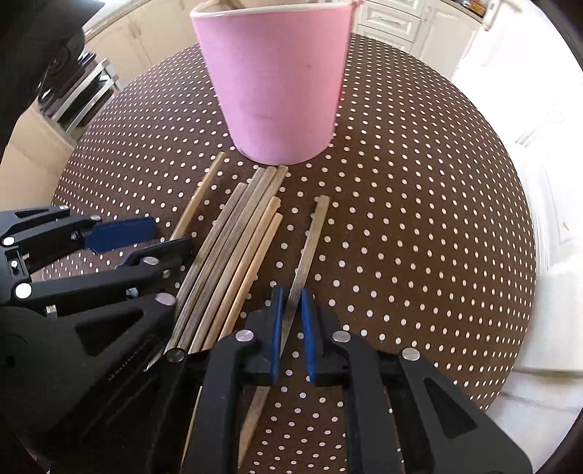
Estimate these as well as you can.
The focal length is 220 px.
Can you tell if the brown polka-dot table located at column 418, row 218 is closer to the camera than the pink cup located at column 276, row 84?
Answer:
No.
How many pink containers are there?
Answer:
There is one pink container.
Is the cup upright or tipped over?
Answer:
The cup is standing upright.
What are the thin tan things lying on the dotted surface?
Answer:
Thin wooden sticks.
